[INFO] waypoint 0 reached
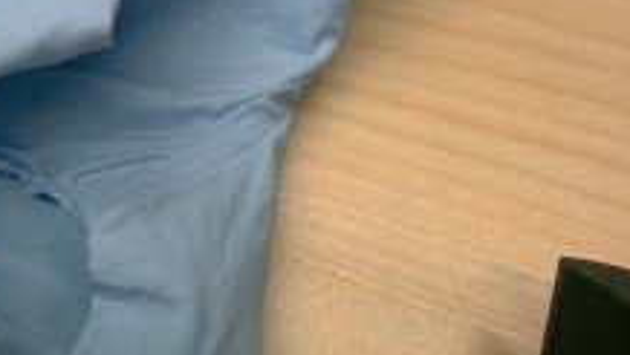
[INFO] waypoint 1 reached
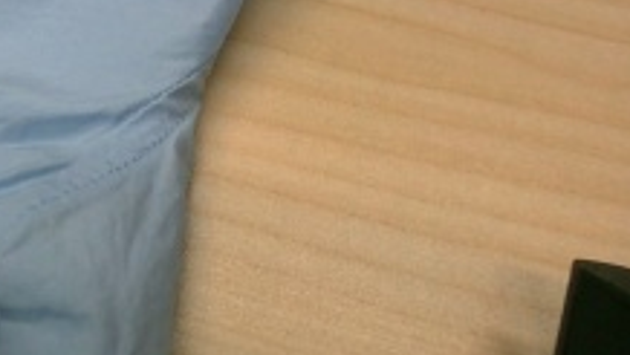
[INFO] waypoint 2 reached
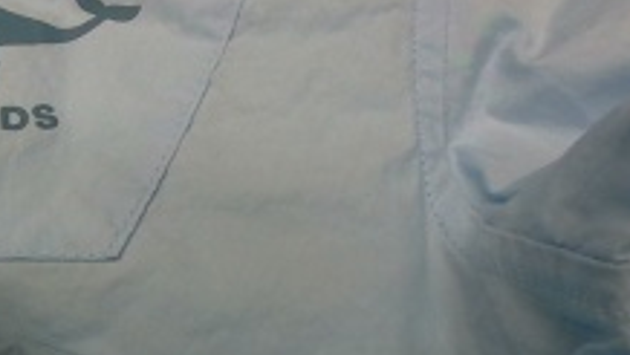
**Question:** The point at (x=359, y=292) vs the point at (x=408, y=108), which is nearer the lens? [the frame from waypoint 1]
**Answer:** The point at (x=359, y=292)

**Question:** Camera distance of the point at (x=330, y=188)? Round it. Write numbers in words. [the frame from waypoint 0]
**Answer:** Twelve centimetres

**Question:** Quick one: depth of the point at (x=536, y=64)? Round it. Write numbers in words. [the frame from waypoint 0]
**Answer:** Fourteen centimetres

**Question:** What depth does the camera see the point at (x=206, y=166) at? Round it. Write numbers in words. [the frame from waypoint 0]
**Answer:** Ten centimetres

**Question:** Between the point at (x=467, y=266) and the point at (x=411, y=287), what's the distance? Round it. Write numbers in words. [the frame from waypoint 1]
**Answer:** One centimetre

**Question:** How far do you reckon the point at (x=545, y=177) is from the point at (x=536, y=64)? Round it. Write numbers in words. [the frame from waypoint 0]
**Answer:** Three centimetres

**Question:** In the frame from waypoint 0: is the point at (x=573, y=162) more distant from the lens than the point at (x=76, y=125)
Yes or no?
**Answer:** Yes

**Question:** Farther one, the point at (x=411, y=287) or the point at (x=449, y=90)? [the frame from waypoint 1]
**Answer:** The point at (x=449, y=90)

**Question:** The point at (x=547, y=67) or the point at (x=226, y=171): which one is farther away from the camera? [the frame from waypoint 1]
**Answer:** The point at (x=547, y=67)

